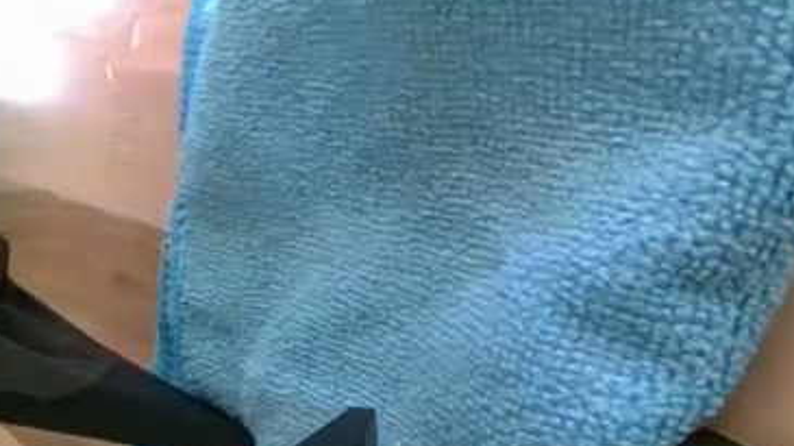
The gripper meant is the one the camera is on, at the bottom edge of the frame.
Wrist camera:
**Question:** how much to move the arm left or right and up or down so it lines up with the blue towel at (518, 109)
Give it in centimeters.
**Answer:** The sideways and vertical offset from the gripper's axis to the blue towel is 0.1 cm right and 4.7 cm up.

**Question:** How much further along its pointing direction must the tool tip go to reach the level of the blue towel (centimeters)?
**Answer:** Ignoring sideways offset, the blue towel is ahead of the fingertips along the gripper's axis by 2.2 cm.

